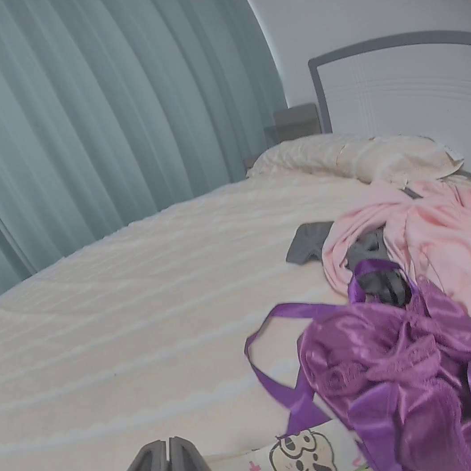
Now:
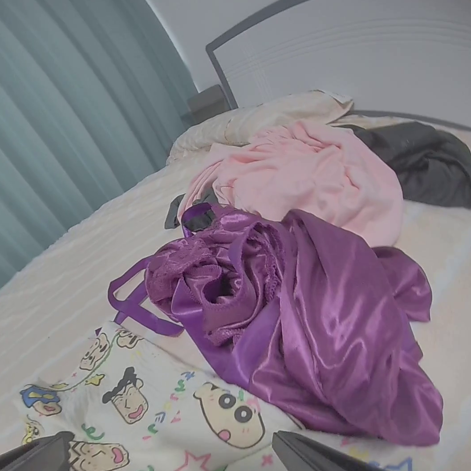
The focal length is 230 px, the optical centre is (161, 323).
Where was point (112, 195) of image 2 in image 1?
[183, 196]
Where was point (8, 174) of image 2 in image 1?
[73, 150]
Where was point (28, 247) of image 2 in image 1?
[78, 232]
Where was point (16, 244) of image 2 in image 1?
[66, 226]
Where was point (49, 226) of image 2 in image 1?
[106, 215]
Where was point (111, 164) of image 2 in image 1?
[186, 162]
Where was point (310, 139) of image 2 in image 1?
out of view
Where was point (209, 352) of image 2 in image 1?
out of view
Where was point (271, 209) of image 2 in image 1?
out of view
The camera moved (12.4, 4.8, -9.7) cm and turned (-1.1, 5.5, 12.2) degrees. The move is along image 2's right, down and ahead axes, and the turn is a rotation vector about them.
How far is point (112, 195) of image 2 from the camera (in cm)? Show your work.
Match in image 1: (183, 196)
Lens distortion: too large to triangulate
Depth by eye ≈ 118.5 cm
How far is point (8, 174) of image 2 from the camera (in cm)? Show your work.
Match in image 1: (73, 150)
Lens distortion: too large to triangulate
Depth by eye ≈ 94.2 cm
